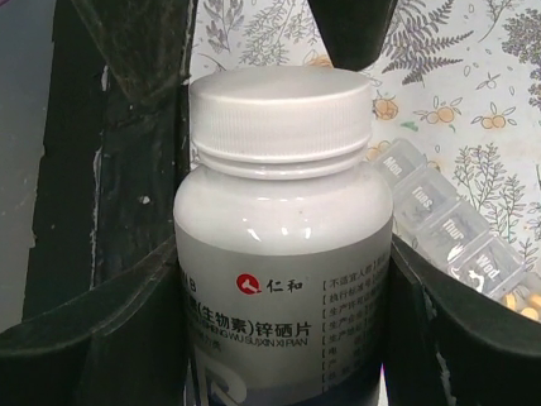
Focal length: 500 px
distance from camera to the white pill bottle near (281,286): 9.7 cm
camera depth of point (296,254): 9.5 cm
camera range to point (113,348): 7.8 cm
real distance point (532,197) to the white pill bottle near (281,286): 28.0 cm
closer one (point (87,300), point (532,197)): point (87,300)
